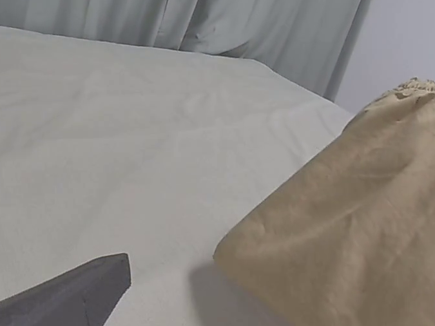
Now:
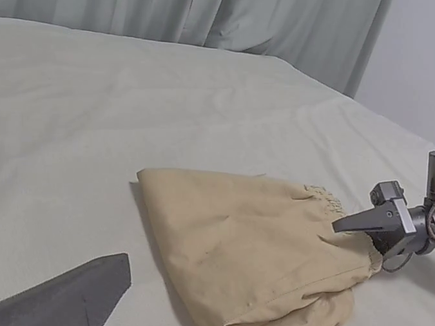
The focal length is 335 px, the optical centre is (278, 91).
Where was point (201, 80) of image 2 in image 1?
[173, 84]
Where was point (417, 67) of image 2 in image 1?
[397, 68]
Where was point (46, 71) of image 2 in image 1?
[12, 78]
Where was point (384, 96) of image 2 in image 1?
[364, 97]
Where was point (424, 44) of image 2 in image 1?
[404, 45]
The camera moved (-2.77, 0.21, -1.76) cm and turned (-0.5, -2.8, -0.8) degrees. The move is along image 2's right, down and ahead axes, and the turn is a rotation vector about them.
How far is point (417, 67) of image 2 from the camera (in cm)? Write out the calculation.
Match in image 1: (397, 68)
Lens distortion: too large to triangulate
Depth by eye ≈ 205.7 cm
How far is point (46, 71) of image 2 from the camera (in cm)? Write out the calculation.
Match in image 1: (12, 78)
Lens distortion: too large to triangulate
Depth by eye ≈ 60.5 cm
